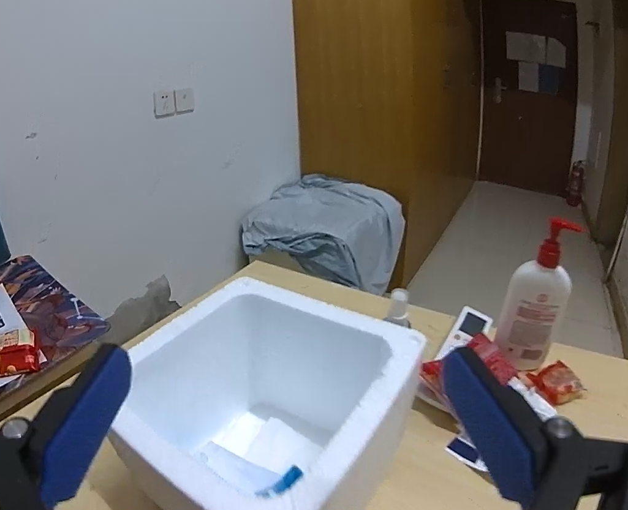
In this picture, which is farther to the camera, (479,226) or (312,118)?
(479,226)

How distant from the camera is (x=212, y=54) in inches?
48.43

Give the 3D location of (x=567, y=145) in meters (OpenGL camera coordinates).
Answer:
(2.632, 1.083, -3.106)

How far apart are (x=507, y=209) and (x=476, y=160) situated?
79.7 cm

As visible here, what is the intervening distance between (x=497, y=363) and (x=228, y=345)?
0.29m

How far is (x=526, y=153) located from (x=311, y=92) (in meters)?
2.84

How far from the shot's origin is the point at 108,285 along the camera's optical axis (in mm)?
1103

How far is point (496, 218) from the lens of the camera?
2830 mm

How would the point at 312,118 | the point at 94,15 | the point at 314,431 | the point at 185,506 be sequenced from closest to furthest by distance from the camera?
the point at 185,506 < the point at 314,431 < the point at 94,15 < the point at 312,118

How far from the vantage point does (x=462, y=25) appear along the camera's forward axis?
7.287ft

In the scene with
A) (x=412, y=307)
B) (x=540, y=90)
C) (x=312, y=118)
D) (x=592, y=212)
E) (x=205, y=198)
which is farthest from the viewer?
(x=540, y=90)

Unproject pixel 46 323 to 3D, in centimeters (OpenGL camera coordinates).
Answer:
(-44.5, -12.1, -50.6)

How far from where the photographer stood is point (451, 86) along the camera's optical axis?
6.951ft

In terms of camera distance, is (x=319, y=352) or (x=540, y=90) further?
(x=540, y=90)

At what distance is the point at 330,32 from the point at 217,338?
1639mm

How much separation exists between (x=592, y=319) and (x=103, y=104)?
7.829 feet

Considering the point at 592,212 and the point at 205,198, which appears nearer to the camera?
the point at 205,198

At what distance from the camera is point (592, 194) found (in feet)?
8.63

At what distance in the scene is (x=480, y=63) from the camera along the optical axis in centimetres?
318.0

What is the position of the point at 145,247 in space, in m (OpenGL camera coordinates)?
(-0.580, 0.022, -1.207)

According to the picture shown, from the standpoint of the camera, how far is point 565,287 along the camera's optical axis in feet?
1.18

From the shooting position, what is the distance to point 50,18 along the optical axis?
0.69 metres

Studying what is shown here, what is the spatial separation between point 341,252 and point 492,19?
3.36 m
